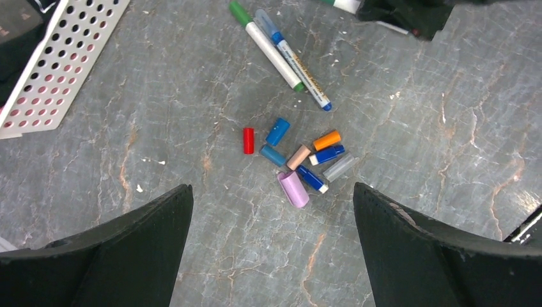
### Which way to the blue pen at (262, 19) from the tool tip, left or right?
Confirmed: left.

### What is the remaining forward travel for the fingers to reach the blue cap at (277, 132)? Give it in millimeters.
138 mm.

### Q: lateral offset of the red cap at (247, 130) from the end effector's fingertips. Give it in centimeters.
2.9 cm to the left, roughly.

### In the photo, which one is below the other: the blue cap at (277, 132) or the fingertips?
The fingertips appear below the blue cap at (277, 132) in the photo.

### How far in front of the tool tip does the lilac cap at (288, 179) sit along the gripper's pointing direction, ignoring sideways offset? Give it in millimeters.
Approx. 96 mm.

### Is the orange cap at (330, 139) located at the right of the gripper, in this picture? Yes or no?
Yes.

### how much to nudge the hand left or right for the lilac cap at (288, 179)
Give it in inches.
0.7 in to the right.

